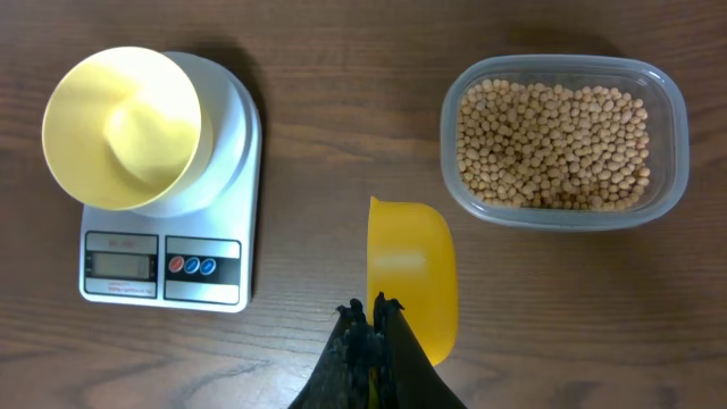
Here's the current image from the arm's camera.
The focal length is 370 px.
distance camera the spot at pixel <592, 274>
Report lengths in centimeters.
31 centimetres.
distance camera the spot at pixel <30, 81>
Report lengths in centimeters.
36 centimetres.
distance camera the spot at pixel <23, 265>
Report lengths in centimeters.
34 centimetres.
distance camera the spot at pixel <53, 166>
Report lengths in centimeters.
26 centimetres.
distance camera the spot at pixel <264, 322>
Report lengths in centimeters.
32 centimetres.
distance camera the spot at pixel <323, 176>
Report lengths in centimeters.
33 centimetres.
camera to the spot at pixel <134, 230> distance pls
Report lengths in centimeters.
32 centimetres.
